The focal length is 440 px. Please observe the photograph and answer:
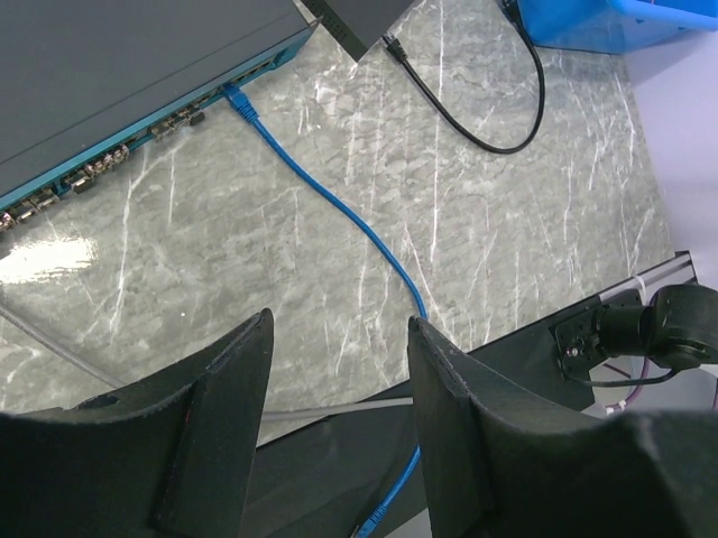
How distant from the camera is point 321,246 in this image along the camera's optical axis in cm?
39.6

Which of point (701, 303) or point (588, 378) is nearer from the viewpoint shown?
point (701, 303)

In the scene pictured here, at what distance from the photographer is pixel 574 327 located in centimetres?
54.2

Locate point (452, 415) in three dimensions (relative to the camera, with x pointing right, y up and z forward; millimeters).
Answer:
(18, -28, 84)

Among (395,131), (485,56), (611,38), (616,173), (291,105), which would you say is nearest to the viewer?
(291,105)

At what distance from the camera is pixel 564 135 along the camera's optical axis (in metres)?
0.60

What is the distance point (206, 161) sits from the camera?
1.163ft

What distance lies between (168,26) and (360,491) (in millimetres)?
399

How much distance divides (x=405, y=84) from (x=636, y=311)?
379 mm

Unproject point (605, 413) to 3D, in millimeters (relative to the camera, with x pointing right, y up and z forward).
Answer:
(320, -183, 562)

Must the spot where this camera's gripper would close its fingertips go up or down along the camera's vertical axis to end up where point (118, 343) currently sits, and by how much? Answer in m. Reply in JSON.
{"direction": "down", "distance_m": 0.033}

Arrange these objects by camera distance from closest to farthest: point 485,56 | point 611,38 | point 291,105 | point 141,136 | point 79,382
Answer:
point 79,382 < point 141,136 < point 291,105 < point 485,56 < point 611,38

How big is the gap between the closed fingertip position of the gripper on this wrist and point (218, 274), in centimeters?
22.6

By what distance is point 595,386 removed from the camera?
20.82 inches

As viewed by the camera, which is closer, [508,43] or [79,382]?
[79,382]

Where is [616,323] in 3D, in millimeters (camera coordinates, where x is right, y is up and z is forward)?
(316, -63, 532)

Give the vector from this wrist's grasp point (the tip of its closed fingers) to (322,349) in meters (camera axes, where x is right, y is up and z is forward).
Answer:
(-0.025, -0.050, 0.236)

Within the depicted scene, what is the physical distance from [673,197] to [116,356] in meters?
0.83

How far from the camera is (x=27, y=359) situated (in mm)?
282

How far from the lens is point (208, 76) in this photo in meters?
0.32

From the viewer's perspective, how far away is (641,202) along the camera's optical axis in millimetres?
679

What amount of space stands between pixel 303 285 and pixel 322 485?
17.0 centimetres

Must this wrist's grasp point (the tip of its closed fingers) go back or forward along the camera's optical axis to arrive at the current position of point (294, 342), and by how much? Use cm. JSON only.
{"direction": "forward", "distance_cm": 22.4}

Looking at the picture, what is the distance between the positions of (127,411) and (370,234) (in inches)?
14.17

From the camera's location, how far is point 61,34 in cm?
27.6

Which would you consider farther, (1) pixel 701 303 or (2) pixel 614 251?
(2) pixel 614 251

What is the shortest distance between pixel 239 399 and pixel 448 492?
54mm
